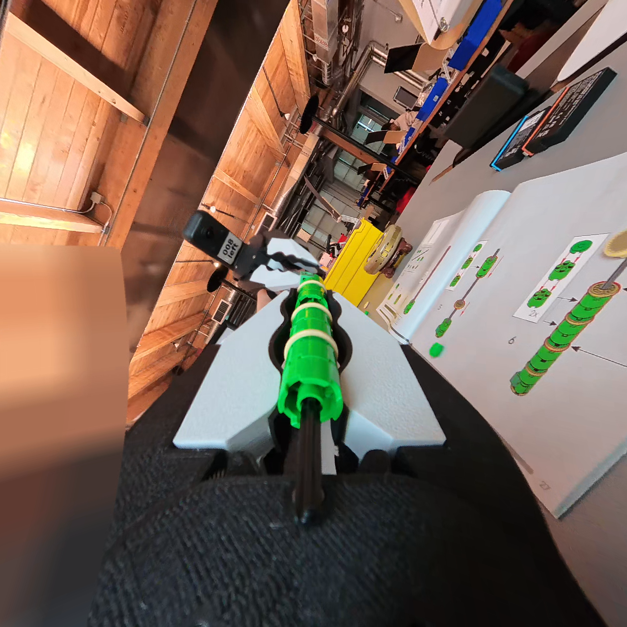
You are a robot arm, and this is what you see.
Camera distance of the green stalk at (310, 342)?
It's 8.1 centimeters away.

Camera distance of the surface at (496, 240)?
It's 22.3 centimeters away.

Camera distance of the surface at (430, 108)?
It's 245.9 centimeters away.

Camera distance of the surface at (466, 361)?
It's 18.2 centimeters away.

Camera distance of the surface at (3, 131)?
It's 198.9 centimeters away.

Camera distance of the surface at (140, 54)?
It's 259.1 centimeters away.

